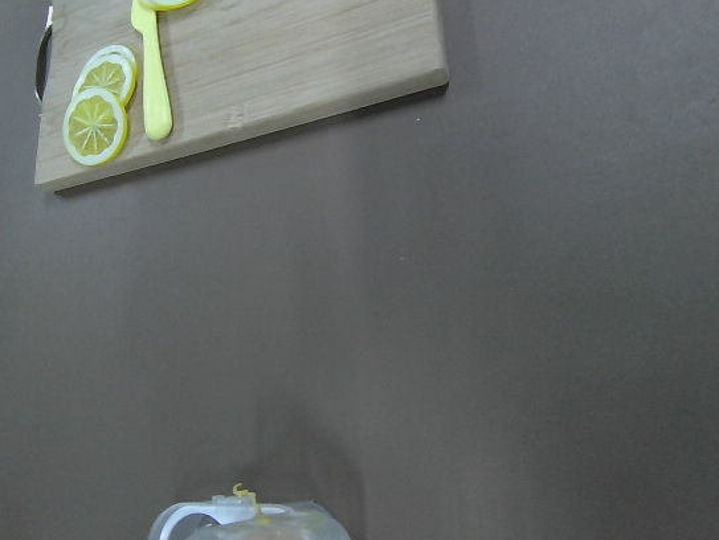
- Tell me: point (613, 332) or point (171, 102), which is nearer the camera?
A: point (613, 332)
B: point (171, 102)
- A: point (613, 332)
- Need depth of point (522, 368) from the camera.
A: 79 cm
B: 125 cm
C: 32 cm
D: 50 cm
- C: 32 cm
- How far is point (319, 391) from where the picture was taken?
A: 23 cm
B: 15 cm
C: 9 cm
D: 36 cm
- D: 36 cm
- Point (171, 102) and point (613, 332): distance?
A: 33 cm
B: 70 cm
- A: 33 cm
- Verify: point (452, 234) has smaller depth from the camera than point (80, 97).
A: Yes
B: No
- A: Yes
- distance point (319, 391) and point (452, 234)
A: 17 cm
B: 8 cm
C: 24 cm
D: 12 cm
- D: 12 cm
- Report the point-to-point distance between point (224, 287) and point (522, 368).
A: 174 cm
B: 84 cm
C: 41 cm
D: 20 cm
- D: 20 cm
